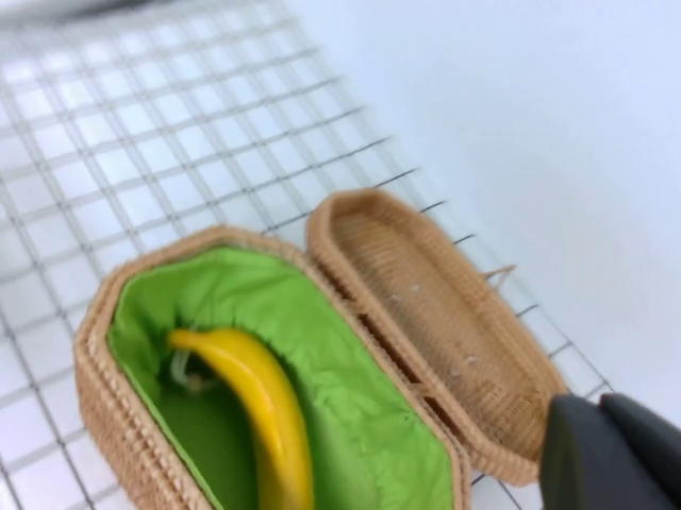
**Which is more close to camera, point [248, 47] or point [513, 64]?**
point [513, 64]

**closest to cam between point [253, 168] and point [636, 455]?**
point [636, 455]

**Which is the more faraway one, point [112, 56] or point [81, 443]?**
point [112, 56]

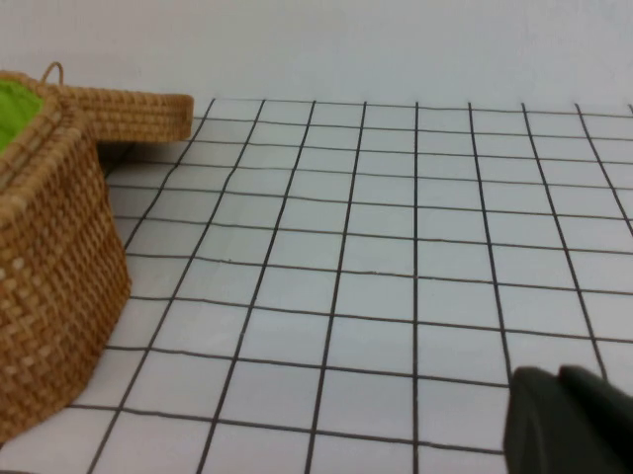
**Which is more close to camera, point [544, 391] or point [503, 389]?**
point [544, 391]

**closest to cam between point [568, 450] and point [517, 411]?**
point [568, 450]

